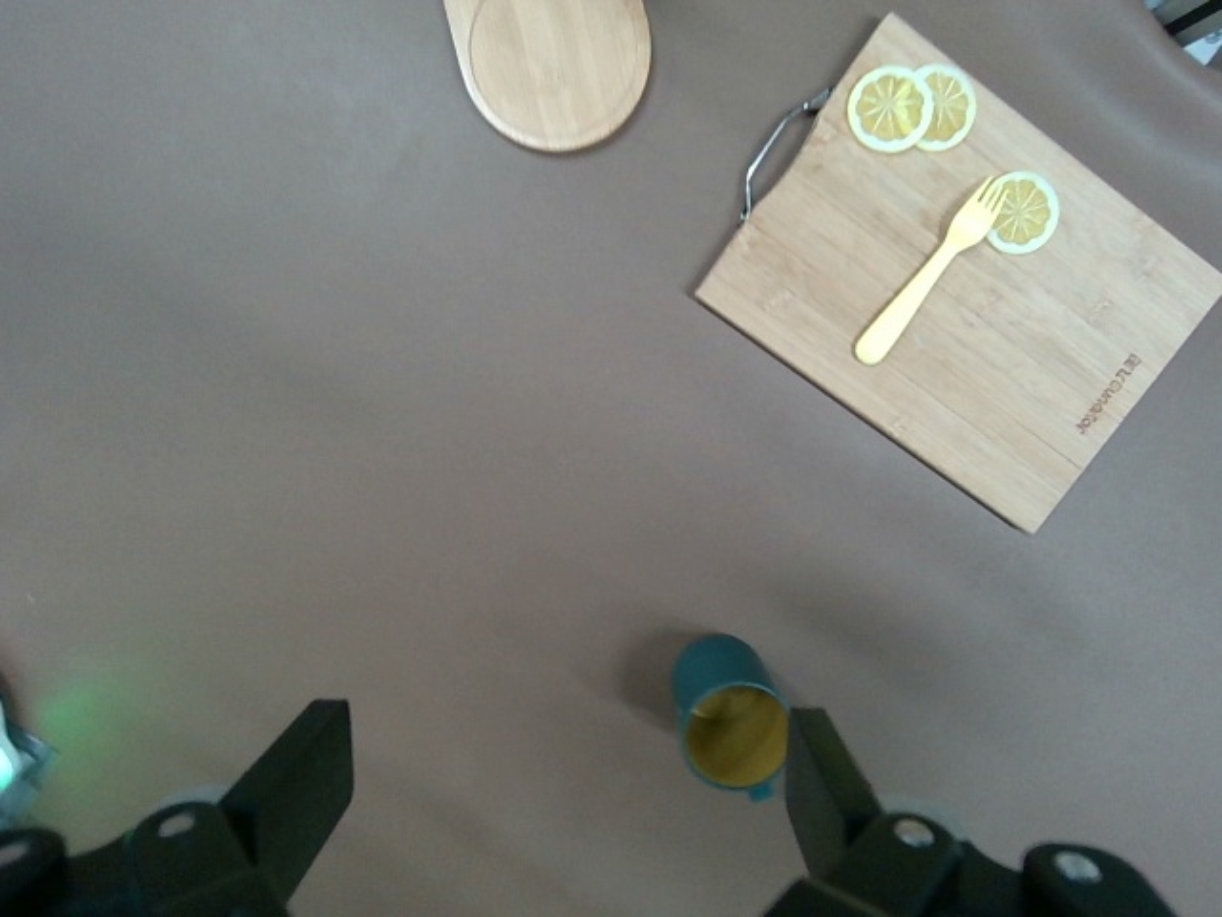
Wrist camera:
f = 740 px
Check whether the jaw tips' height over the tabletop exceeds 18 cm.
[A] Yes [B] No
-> A
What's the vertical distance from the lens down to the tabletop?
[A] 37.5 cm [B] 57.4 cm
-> B
